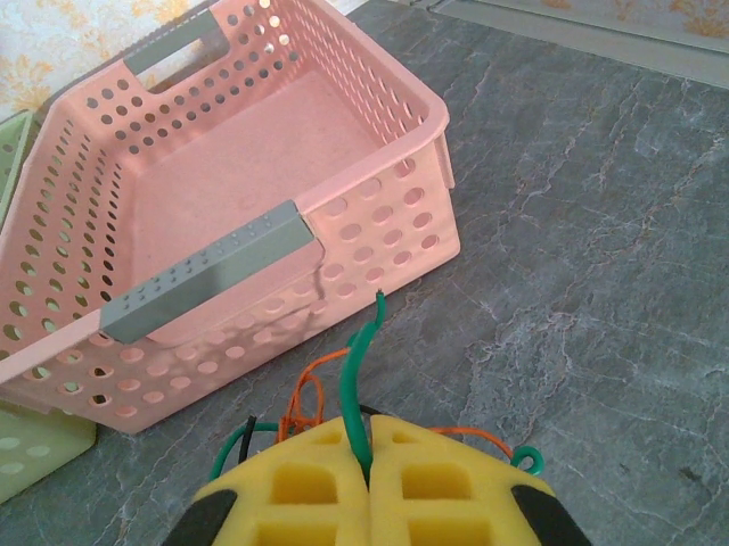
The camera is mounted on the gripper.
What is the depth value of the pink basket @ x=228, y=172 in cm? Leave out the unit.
35
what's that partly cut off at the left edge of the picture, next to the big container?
it's a light green plastic basket with holes in it.
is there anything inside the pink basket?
no, it's empty
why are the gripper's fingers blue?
they're not blue, the gripper's fingers are yellow.
